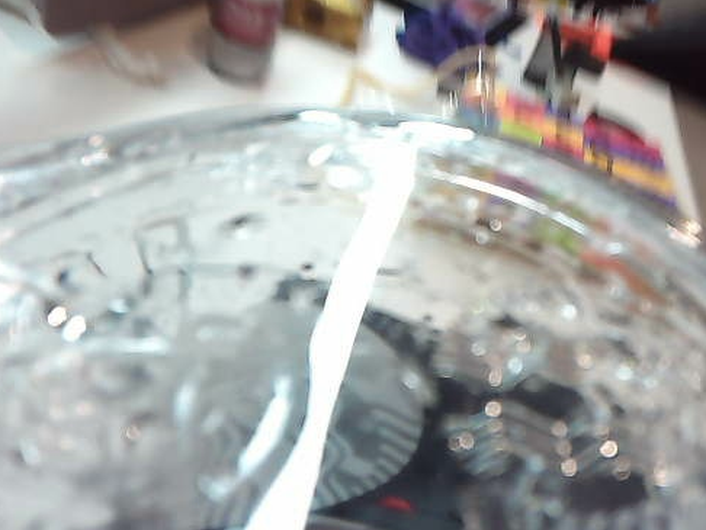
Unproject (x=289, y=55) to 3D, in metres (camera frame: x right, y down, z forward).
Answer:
(-0.081, -0.272, 0.866)

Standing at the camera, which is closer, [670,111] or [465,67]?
[465,67]

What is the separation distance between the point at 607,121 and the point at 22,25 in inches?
31.74

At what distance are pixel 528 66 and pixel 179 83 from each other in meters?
0.615

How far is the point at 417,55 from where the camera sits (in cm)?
100.7

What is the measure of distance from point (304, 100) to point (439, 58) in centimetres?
33.5

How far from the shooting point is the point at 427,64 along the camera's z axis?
0.996 metres

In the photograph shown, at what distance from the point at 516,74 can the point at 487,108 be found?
0.650 feet

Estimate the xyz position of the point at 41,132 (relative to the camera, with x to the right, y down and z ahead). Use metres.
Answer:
(-0.259, -0.110, 0.573)

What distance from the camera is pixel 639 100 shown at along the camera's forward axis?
1168mm

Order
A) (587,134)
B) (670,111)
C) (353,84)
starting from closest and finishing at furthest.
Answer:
(353,84) → (587,134) → (670,111)

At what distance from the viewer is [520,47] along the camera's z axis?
118.9cm

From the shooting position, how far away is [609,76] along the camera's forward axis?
1229mm

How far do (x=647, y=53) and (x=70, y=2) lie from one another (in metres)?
0.586

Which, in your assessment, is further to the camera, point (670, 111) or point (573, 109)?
point (670, 111)

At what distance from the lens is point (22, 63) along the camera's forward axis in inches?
25.98

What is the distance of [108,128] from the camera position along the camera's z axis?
60.6cm

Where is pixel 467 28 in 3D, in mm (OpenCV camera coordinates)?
(185, -384, 1062)

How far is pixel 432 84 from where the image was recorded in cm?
93.2

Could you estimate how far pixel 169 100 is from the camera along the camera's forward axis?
2.236ft

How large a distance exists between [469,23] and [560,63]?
17.3 cm

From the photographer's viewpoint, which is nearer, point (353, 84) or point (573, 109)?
point (353, 84)

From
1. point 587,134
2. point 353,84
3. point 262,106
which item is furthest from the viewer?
point 587,134
